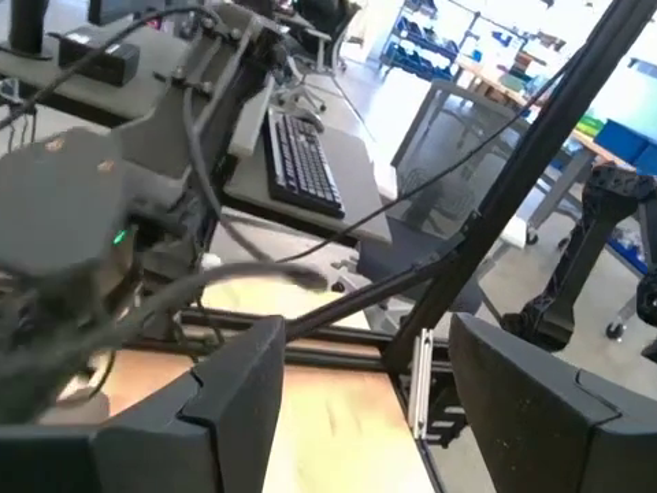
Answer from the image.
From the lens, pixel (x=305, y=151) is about 40.7 inches away.
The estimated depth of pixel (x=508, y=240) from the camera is 63.2 inches.
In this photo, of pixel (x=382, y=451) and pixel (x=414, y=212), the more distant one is pixel (x=414, y=212).
